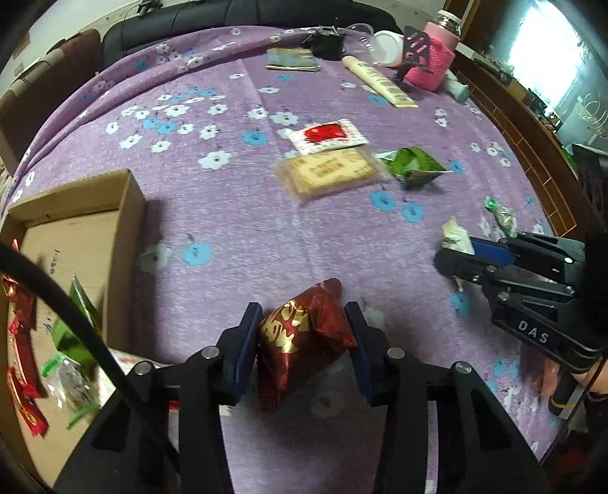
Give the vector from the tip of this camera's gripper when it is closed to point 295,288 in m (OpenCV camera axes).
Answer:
(-0.004, -0.012, 0.011)

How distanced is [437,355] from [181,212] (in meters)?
0.21

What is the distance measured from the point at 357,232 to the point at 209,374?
13.2 cm

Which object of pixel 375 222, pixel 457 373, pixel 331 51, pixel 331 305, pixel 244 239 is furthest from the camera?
pixel 331 51

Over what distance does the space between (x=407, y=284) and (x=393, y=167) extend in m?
0.11

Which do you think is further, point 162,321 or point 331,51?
point 331,51

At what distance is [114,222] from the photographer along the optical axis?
13.7 cm

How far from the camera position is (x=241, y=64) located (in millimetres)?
269

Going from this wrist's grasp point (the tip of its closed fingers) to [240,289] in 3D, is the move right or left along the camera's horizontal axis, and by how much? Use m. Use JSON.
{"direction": "left", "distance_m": 0.037}

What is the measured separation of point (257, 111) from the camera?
206 mm

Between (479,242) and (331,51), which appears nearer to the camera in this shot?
(479,242)

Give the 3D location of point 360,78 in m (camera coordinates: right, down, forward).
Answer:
(0.091, -0.266, 0.282)

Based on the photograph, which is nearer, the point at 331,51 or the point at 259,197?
the point at 259,197

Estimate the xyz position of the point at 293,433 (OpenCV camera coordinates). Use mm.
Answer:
(-5, 104, 103)

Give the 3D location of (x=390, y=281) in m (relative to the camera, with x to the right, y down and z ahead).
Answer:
(0.061, 0.021, 0.152)

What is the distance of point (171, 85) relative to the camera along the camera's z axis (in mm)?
232

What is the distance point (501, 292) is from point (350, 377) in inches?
3.99

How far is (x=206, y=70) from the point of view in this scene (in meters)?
0.26

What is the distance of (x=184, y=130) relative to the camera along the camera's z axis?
0.19 m

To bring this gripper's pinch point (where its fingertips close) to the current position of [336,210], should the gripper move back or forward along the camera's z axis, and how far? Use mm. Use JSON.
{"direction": "forward", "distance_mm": 39}

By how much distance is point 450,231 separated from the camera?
0.14 meters

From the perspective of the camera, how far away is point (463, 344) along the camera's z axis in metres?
0.14

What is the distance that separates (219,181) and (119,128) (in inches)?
6.69

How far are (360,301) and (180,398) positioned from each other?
0.12 metres

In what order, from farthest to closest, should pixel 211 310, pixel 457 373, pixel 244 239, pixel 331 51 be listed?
pixel 331 51, pixel 244 239, pixel 211 310, pixel 457 373

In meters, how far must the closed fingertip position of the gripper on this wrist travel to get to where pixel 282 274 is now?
0.03

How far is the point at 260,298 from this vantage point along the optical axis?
0.14m
